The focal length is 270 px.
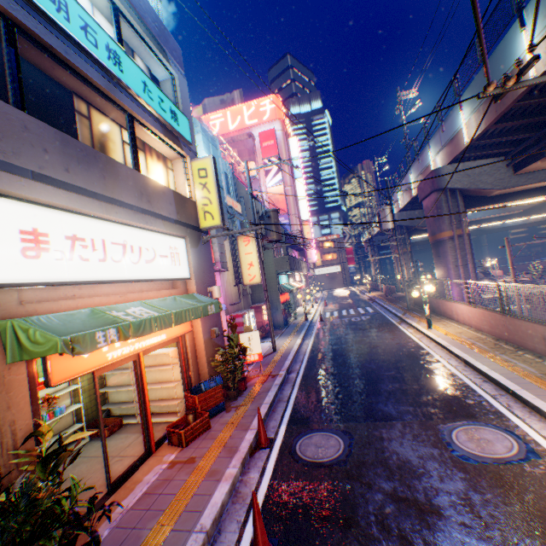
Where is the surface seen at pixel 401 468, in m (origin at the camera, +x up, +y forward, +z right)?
(-3.58, 4.99, 2.35)

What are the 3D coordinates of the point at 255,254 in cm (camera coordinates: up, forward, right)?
(119, 1767, -113)

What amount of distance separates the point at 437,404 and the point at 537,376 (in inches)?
113

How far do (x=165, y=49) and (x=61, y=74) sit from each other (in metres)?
5.08

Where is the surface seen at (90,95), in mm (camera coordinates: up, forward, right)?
(4075, 6254, -4173)

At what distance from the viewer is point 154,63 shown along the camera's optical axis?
917 cm

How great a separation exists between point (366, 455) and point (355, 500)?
117 centimetres

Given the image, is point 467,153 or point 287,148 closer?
point 467,153

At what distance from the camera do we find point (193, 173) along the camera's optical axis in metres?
9.77

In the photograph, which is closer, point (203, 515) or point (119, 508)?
point (203, 515)

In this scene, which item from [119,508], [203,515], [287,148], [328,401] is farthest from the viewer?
[287,148]

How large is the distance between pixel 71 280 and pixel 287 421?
602 centimetres

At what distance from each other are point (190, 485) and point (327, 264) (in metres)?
63.3

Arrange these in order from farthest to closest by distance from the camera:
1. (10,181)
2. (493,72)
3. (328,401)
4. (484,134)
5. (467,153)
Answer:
1. (467,153)
2. (484,134)
3. (493,72)
4. (328,401)
5. (10,181)

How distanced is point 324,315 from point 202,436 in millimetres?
19650

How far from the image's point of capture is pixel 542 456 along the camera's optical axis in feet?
15.6

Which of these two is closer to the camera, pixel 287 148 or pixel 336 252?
pixel 287 148

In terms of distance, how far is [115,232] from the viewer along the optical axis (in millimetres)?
5922

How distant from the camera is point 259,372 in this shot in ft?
36.2

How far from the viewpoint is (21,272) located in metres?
4.02

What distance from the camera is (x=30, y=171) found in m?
4.25

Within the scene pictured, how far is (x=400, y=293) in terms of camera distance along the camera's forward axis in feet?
95.7

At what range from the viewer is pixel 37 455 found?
3998 millimetres
